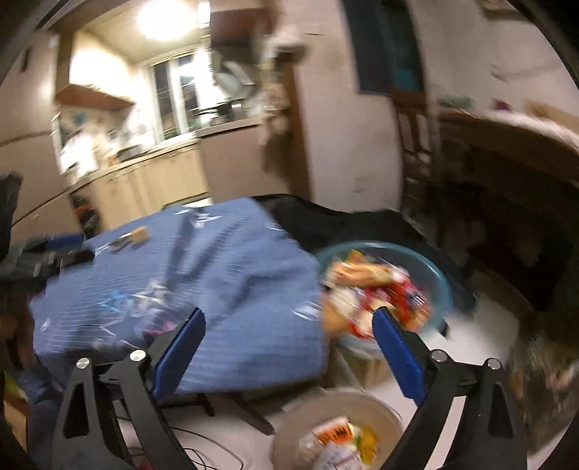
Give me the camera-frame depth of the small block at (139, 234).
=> 18.6 in
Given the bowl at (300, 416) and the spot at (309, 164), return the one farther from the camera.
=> the spot at (309, 164)
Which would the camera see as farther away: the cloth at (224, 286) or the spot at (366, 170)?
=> the spot at (366, 170)
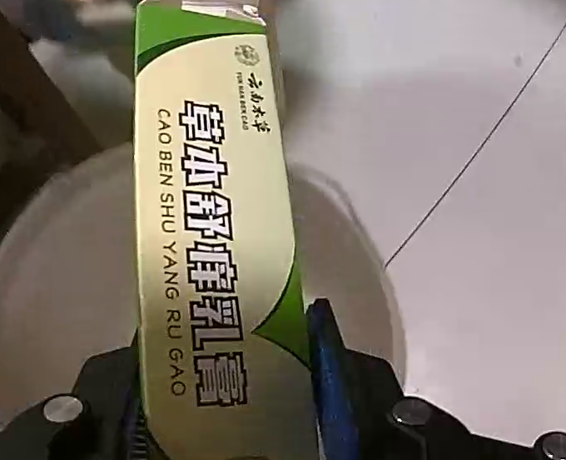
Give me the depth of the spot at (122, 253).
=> 15.2 in
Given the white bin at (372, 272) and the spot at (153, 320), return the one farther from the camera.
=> the white bin at (372, 272)
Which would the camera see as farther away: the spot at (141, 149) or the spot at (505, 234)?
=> the spot at (505, 234)
